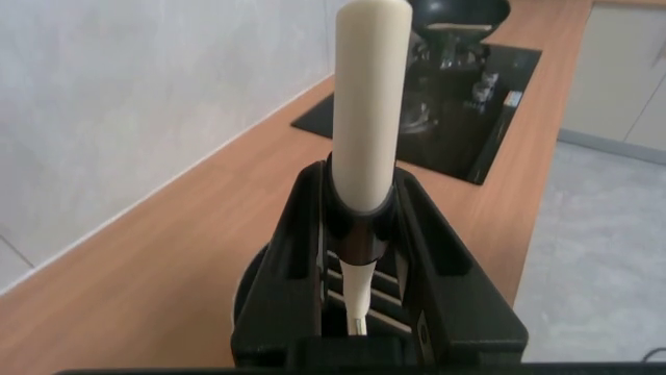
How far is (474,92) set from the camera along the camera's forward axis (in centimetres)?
80.8

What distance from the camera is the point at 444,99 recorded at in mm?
809

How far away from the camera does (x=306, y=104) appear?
2.816 feet

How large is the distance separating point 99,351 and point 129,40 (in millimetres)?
426

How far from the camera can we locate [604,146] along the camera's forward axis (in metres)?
1.851

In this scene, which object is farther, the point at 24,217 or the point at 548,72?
the point at 548,72

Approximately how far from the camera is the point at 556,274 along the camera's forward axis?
54.46 inches

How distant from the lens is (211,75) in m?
0.652

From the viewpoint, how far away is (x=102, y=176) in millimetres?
534

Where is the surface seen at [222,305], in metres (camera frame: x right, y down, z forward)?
(-0.136, 0.144, 0.423)

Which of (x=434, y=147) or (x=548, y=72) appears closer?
(x=434, y=147)

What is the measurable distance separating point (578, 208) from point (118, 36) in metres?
1.952

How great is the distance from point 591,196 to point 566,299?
27.56 inches

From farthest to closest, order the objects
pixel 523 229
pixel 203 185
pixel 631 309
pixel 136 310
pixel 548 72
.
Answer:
1. pixel 631 309
2. pixel 548 72
3. pixel 203 185
4. pixel 523 229
5. pixel 136 310

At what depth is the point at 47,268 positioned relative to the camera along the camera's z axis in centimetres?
48.0

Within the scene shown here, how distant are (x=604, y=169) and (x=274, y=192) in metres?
2.051

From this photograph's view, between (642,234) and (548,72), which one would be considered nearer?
(548,72)

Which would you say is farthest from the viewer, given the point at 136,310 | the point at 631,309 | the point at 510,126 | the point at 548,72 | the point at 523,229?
the point at 631,309

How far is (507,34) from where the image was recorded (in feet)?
3.706

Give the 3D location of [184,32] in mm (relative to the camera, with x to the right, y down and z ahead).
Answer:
(-248, -270, 570)

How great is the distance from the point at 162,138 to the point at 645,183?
230.1cm

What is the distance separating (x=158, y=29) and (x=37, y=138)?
9.25 inches

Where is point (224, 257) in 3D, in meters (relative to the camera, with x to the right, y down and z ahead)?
(-0.152, 0.095, 0.483)
